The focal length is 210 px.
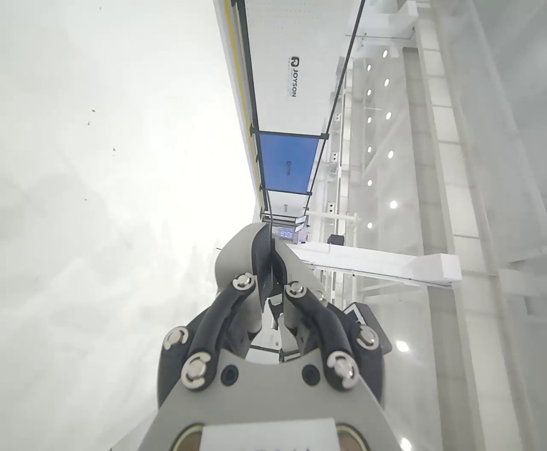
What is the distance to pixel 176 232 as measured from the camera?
0.911ft

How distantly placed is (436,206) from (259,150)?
11.555 ft

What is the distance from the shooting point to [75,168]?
0.451 feet

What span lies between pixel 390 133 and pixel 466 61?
1633mm

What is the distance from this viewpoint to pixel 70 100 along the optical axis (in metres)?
0.13

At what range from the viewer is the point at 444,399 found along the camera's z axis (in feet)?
8.68

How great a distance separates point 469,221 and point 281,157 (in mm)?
3149

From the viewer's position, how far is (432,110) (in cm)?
360.0

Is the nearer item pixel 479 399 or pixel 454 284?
pixel 479 399

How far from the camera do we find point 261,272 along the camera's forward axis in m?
0.11

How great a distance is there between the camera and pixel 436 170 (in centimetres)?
381.1

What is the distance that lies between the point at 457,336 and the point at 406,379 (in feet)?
3.59

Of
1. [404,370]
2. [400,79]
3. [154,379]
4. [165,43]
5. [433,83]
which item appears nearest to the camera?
[165,43]

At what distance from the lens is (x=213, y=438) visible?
0.04 meters

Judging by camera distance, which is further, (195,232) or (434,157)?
(434,157)

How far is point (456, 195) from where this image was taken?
3165 mm

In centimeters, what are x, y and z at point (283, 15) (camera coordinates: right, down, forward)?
(10.2, -182.3, 153.8)

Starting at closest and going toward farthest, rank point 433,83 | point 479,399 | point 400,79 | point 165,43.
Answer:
point 165,43
point 479,399
point 433,83
point 400,79

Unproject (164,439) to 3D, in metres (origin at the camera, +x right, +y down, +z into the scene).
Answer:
(-0.027, 0.051, 0.048)

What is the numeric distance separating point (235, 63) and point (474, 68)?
3.97 m

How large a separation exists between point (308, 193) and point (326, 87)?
61.46 inches

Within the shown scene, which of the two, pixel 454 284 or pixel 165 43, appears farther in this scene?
pixel 454 284

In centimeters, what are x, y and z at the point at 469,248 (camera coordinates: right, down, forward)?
(308.3, 14.9, 293.5)
